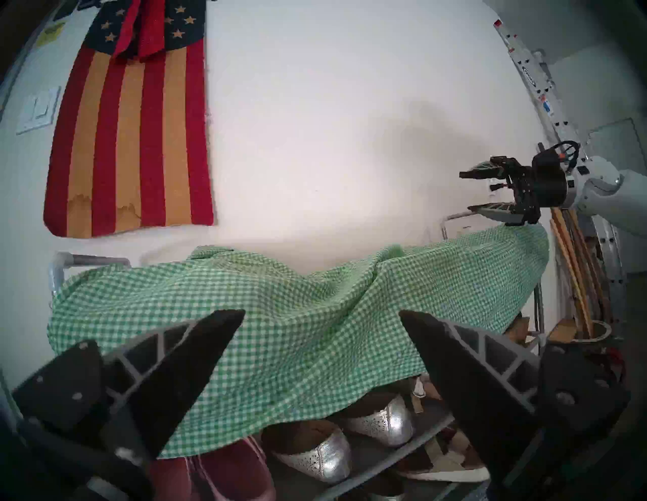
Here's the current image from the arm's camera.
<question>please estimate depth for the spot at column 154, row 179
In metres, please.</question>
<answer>0.47 metres</answer>
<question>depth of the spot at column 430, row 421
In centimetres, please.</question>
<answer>36 centimetres</answer>
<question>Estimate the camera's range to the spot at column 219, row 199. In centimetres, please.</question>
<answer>53 centimetres</answer>
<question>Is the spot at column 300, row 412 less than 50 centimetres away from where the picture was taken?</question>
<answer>Yes</answer>
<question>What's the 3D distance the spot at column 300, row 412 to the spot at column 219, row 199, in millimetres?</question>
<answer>459 millimetres</answer>
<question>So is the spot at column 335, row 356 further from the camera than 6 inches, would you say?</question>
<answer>Yes</answer>
